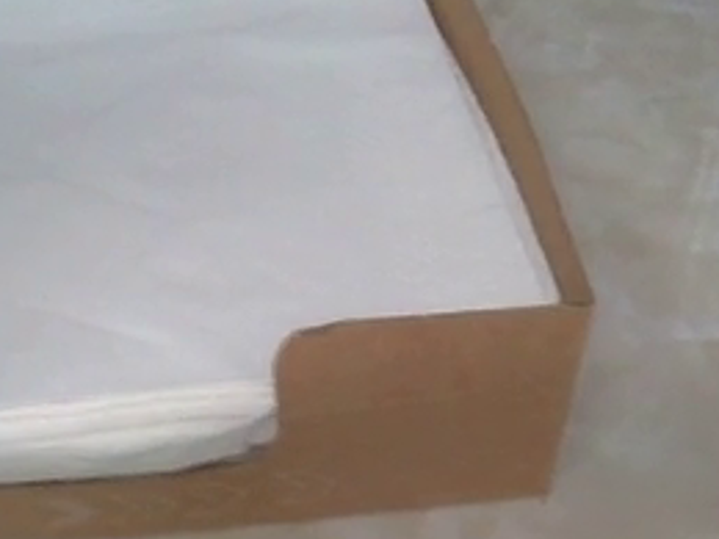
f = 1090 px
The napkin box located at (40, 457) has a depth from the camera of 208 mm.
The actual distance between the point at (40, 194) and the napkin box located at (40, 457) is close to 74 mm.
Along the camera's viewing axis, the point at (665, 462) is 252 mm out.
Seen from the camera, the point at (145, 377) lies at a depth of 210 mm.
The actual distance between the point at (164, 316) and the point at (665, 462) is close to 121 mm.
